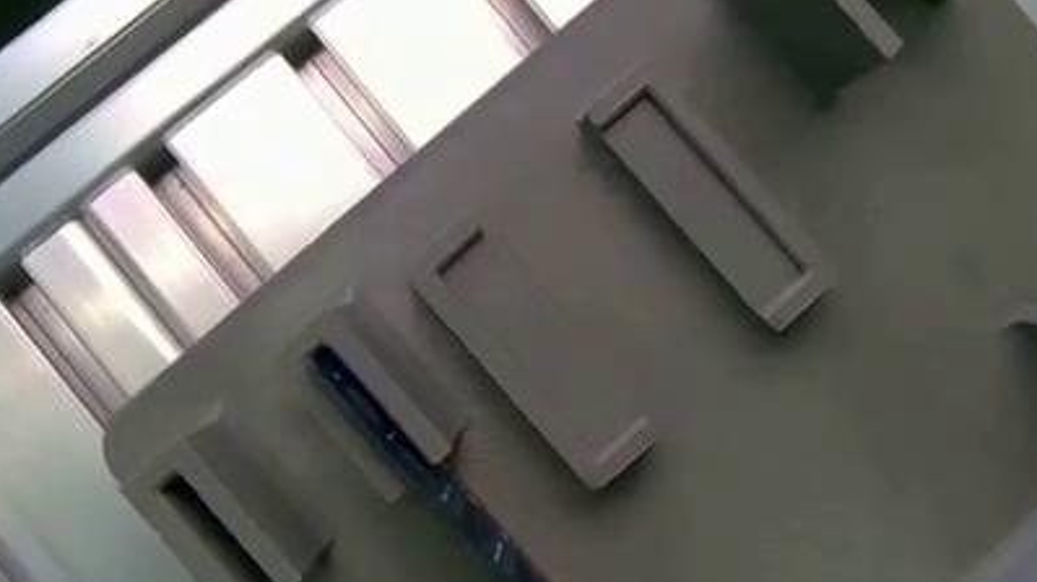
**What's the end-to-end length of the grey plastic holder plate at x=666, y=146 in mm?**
57

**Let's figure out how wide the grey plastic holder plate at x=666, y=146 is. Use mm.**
17

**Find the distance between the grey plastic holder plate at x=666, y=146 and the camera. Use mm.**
205

